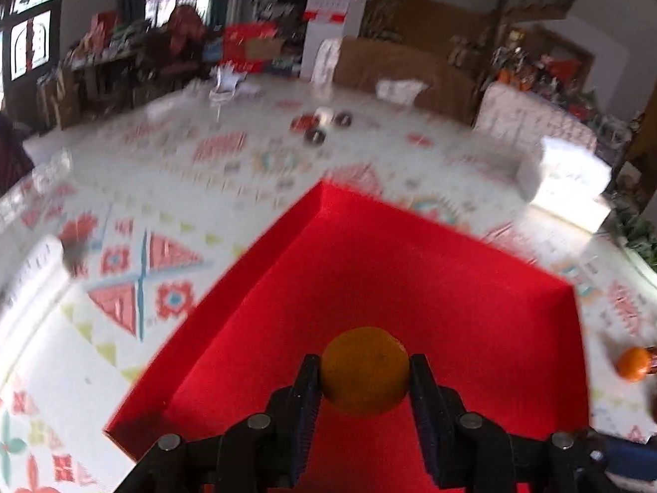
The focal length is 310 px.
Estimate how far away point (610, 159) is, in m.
2.66
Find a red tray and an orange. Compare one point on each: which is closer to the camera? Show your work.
Red tray: at (346, 260), depth ≈ 22.7 cm
Orange: at (362, 366), depth ≈ 10.2 cm
Compare the depths: 10.2 < 22.7
Closer: orange
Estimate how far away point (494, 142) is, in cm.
56.0
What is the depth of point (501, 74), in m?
1.85
